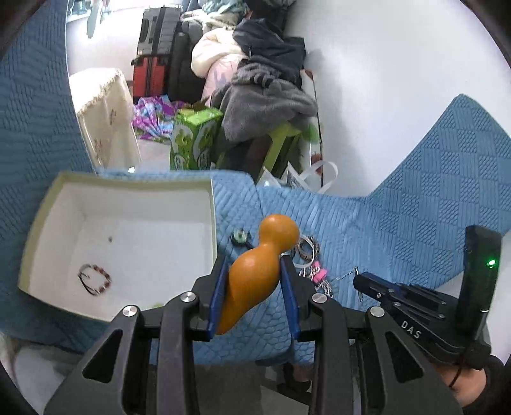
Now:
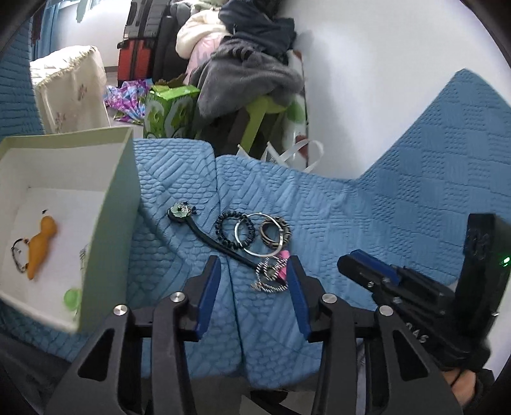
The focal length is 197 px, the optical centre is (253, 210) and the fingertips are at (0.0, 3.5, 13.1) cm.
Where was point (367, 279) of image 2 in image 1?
[376, 291]
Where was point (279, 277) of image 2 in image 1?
[313, 282]
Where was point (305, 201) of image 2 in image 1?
[327, 220]
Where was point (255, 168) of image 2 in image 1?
[289, 196]
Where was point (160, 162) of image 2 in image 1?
[213, 194]
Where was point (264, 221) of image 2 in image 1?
[300, 240]
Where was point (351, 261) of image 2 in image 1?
[363, 278]
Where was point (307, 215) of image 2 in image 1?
[329, 232]
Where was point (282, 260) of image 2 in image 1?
[314, 269]
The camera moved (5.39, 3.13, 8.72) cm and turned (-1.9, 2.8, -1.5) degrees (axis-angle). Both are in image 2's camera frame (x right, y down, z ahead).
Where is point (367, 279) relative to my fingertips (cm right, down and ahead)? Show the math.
Same point in image 1: (376, 291)
Lens distortion: too large to triangulate
Depth ≈ 13.2 cm
Right of the camera ≈ 9.2 cm
Down from the camera ≈ 5.6 cm
From the fingertips = (right, down, depth) - fingertips = (9.2, 5.6, 13.2) - (0.0, 3.5, 13.1) = (9.2, 2.1, 0.1) cm
Would closing now pinch that exact spot? no
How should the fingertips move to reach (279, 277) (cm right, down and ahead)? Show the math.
Same point in image 1: (313, 282)
Lens distortion: too large to triangulate
Depth ≈ 23.2 cm
Right of the camera ≈ 3.2 cm
Down from the camera ≈ 8.3 cm
From the fingertips = (right, down, depth) - fingertips = (3.2, 8.3, 23.2) - (0.0, 3.5, 13.1) = (3.2, 4.8, 10.1) cm
Would closing now pinch that exact spot? no
